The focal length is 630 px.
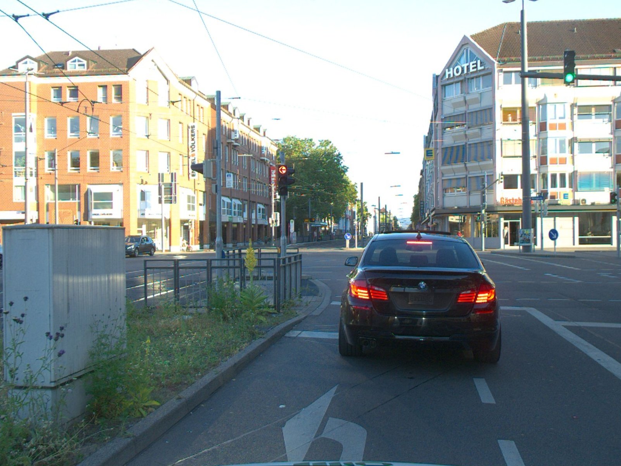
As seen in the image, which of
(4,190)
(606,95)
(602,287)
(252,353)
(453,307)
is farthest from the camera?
(4,190)

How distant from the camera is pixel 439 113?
63.3 metres

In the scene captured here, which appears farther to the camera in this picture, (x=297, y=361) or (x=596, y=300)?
(x=596, y=300)

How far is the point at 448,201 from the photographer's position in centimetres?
6278

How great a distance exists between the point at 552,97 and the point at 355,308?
56889 millimetres

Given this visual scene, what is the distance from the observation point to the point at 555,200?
5760cm

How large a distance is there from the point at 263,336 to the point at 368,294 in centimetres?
220

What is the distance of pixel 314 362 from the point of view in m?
7.39

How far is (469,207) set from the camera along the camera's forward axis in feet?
199

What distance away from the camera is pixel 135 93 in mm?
62823

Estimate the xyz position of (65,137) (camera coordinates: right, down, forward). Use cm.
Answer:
(-2464, -915, 6293)

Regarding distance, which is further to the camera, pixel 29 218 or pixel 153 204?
pixel 153 204

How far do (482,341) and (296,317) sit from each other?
4.71 m

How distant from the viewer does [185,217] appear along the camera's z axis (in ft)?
219

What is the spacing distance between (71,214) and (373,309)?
6140cm

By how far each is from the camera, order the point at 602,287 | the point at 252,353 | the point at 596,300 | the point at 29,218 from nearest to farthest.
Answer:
the point at 252,353
the point at 596,300
the point at 602,287
the point at 29,218

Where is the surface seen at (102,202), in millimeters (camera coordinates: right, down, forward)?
(-20579, -2839, 62049)

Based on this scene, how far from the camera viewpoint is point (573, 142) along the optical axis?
58.1 metres

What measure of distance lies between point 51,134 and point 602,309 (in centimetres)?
6199

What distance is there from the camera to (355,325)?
6.73 meters

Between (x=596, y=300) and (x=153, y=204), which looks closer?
(x=596, y=300)

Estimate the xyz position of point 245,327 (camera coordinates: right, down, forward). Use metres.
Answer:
(-0.90, 1.24, 8.64)

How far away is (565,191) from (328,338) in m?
54.0
